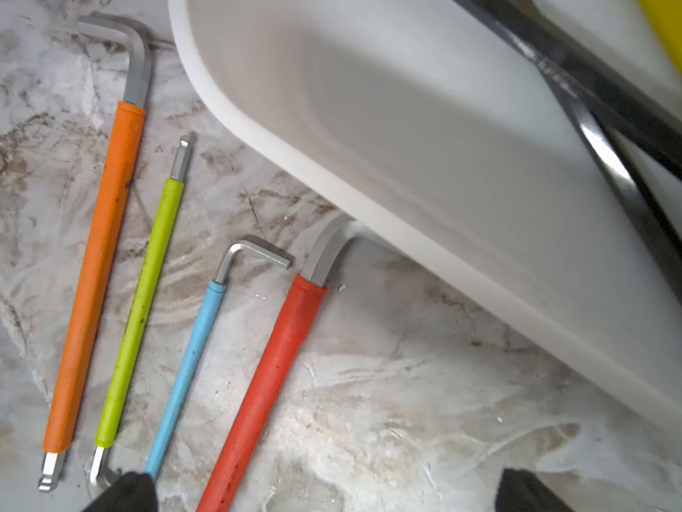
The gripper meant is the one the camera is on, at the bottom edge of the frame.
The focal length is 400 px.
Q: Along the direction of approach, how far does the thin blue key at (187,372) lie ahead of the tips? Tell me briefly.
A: Looks like 75 mm.
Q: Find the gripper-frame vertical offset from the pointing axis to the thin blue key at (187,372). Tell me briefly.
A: It's 31 mm down in the gripper's frame.
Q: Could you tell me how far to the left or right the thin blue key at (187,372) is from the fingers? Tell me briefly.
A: It comes to 64 mm to the left.
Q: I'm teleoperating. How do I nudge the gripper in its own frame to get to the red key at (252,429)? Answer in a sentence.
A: Shift 32 mm to the left, 40 mm down and 54 mm forward.
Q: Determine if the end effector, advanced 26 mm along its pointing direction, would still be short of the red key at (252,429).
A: yes
